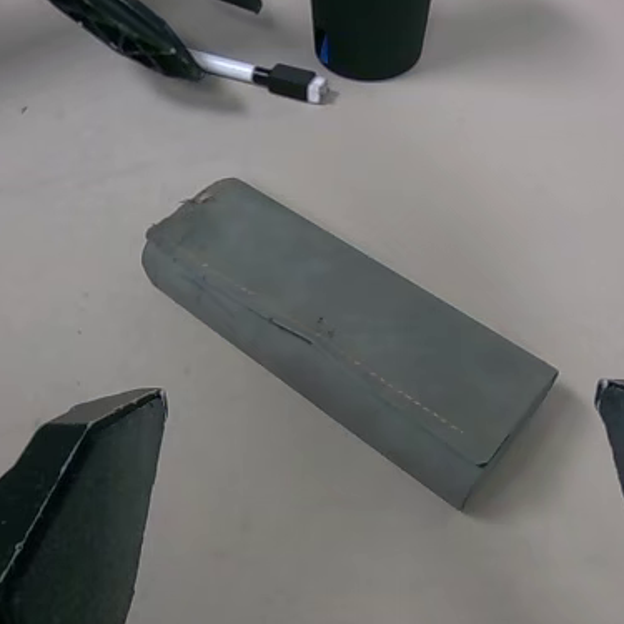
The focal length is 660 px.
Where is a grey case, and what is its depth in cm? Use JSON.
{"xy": [435, 388], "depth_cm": 21.2}
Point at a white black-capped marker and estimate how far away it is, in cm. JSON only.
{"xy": [287, 80], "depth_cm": 33.1}
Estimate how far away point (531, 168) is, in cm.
30.8
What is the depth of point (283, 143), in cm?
31.9
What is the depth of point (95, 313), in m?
0.267
